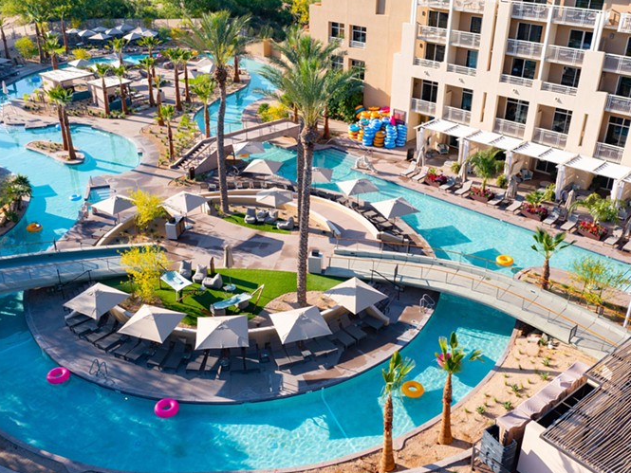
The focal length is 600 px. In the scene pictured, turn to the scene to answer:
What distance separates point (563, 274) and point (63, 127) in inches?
1495

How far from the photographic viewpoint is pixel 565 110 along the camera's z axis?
42033 mm

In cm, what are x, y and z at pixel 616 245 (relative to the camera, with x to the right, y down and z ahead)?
(1767, 51, 3588)

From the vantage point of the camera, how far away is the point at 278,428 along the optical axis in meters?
23.9

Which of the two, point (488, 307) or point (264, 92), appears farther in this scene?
point (264, 92)

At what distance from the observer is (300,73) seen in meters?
26.4

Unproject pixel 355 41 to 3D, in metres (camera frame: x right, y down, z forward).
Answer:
(3.54, -17.43, 53.92)

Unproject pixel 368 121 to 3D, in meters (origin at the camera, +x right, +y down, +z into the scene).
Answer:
(4.45, -9.65, 50.82)

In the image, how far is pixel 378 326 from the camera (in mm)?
29046

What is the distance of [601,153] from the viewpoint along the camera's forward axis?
4030 cm

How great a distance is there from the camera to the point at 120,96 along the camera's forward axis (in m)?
58.7

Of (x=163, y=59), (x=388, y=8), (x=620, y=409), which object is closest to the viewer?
(x=620, y=409)

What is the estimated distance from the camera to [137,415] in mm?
24297

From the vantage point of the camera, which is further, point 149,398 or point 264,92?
point 264,92

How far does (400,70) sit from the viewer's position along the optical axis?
49069 millimetres

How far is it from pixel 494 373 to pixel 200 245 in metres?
17.9

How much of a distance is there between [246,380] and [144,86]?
49066mm

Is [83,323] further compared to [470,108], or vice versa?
[470,108]

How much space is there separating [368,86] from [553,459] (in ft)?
133

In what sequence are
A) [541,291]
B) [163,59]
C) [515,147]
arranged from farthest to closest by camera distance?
[163,59] → [515,147] → [541,291]

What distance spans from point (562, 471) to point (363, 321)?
11.8 meters

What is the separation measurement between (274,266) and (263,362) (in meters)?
7.44

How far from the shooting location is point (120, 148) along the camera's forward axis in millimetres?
51178
